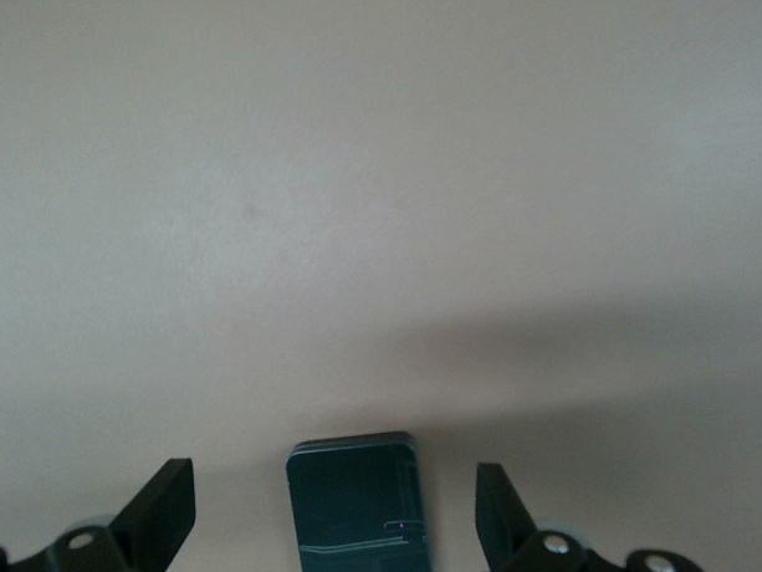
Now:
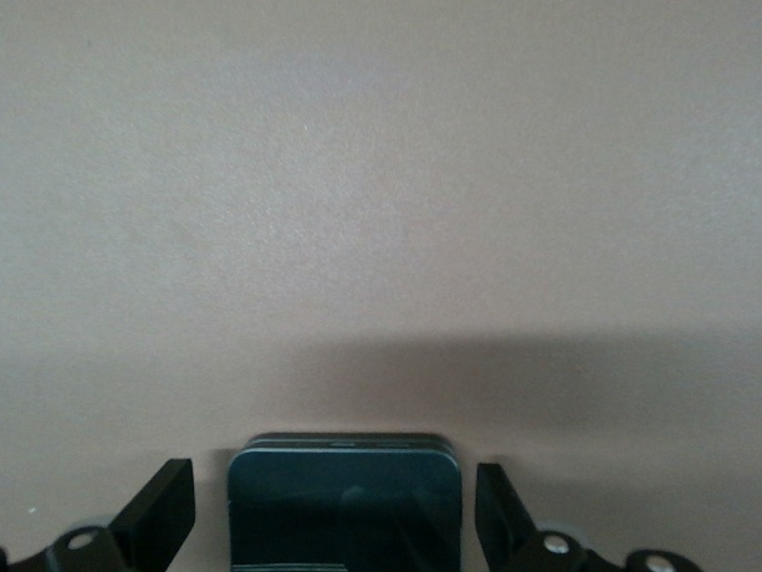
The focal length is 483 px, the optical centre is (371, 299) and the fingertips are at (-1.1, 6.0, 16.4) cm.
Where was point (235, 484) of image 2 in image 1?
[293, 480]
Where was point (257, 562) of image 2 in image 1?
[321, 544]
